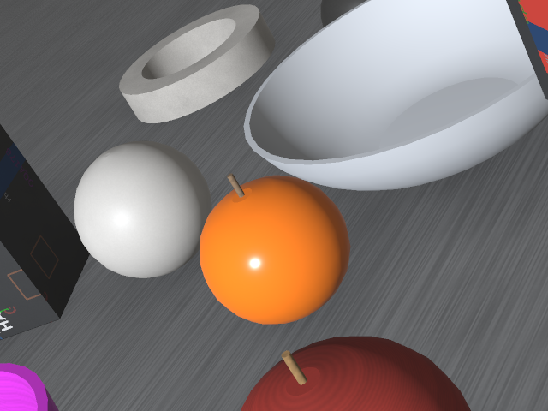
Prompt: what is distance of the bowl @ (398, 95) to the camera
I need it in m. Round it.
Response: 0.51 meters

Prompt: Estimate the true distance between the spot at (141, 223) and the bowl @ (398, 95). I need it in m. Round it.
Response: 0.16 meters

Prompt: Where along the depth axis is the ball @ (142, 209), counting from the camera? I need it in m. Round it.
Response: 0.44 meters

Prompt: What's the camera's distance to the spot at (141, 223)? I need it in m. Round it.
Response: 0.44 meters

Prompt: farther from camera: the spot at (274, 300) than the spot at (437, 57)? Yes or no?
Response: no

